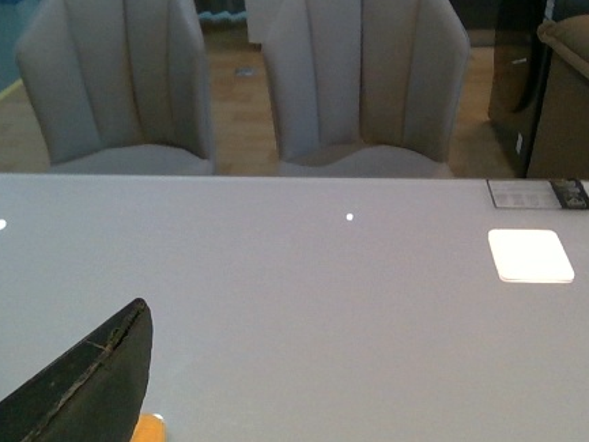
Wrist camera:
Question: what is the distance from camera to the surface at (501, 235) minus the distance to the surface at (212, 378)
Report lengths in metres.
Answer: Around 0.169m, I think.

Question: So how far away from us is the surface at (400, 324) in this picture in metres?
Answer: 0.577m, roughly.

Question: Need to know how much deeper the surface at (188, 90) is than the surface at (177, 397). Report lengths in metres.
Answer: 0.723m farther.

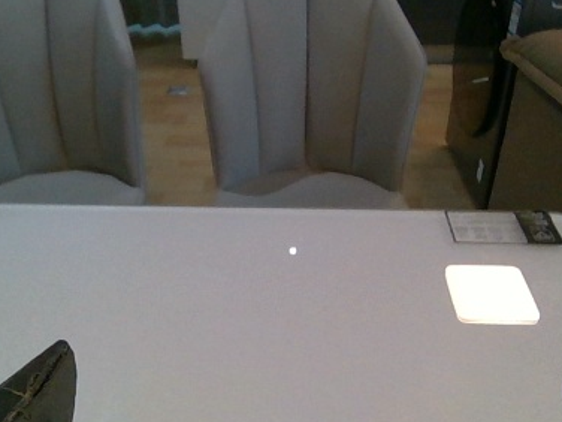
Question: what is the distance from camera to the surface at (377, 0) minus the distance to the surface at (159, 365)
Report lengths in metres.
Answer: Around 0.560m, I think.

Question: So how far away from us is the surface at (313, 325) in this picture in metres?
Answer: 0.628m, roughly.

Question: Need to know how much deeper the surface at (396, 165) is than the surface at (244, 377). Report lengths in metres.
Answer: 0.648m farther.

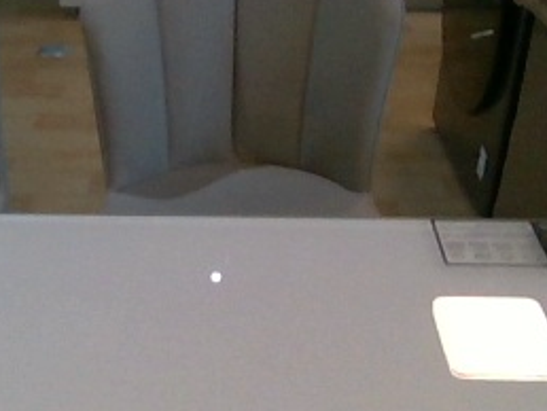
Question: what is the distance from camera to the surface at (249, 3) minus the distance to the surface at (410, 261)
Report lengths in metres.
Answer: Around 0.421m, I think.

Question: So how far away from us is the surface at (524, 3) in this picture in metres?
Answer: 1.750m, roughly.

